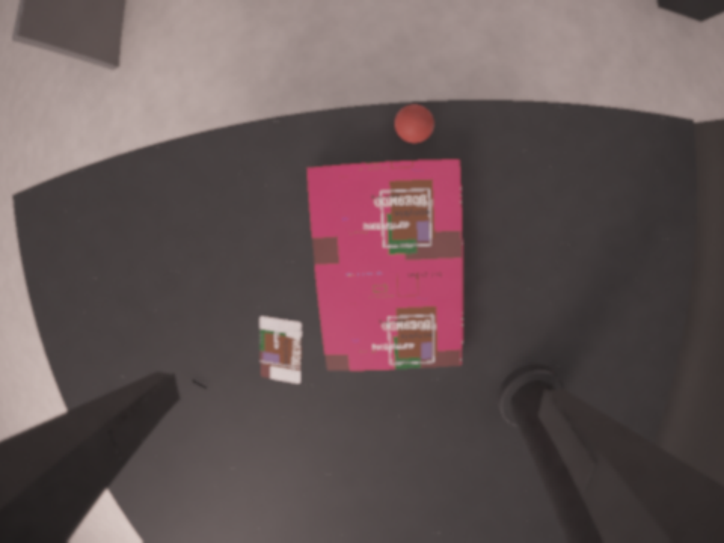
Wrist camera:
Give me the range from the camera to the book near x=388, y=263. Report lengths in millimetres. -> 387 millimeters
how far the ball near x=414, y=122 from the surface at x=551, y=141
Report lengths in millimetres. -> 166 millimeters
Looking at this photo, is the surface at x=228, y=495 farther from the camera than the ball near x=414, y=122? -> yes
What distance is the surface at x=88, y=124 from the camera at? Report lengths in millimetres. -> 1042 millimeters
Depth to the card near x=281, y=349, please. Report lengths in millimetres. -> 448 millimeters
Now find how far the card near x=281, y=349 is from the surface at x=88, y=124. Report lengths in millimetres. -> 1290 millimeters
